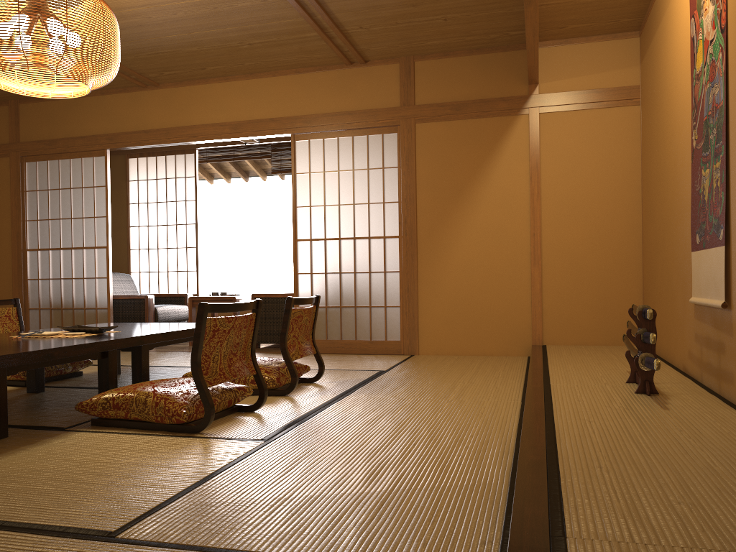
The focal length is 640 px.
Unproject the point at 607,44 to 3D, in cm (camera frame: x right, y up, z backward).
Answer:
(185, 189, -493)

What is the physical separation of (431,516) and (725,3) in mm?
2421

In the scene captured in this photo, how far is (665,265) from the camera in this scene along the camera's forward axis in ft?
13.1

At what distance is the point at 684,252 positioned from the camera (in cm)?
348

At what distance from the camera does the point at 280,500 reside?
181 cm

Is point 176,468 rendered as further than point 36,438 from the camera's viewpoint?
No

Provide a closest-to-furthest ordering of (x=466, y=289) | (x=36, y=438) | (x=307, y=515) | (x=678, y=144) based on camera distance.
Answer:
(x=307, y=515) < (x=36, y=438) < (x=678, y=144) < (x=466, y=289)

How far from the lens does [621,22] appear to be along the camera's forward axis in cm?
470

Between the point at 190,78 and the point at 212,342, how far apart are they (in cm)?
388

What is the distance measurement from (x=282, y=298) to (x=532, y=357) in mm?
2631

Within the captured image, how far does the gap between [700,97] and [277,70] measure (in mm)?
3641

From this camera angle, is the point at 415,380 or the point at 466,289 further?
the point at 466,289

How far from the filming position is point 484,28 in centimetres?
476

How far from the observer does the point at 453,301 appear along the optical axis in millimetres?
5264

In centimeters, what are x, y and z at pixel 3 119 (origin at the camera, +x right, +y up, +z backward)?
(-366, 170, -642)

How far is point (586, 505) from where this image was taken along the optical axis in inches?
57.8

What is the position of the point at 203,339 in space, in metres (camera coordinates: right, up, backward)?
(-0.68, -0.21, -2.65)

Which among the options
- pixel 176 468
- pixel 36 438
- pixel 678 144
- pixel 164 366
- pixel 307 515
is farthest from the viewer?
pixel 164 366

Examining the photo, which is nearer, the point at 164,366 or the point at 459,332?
the point at 164,366

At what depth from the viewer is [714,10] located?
2807mm

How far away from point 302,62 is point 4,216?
348cm

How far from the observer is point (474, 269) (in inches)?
205

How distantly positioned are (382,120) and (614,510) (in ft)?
14.5
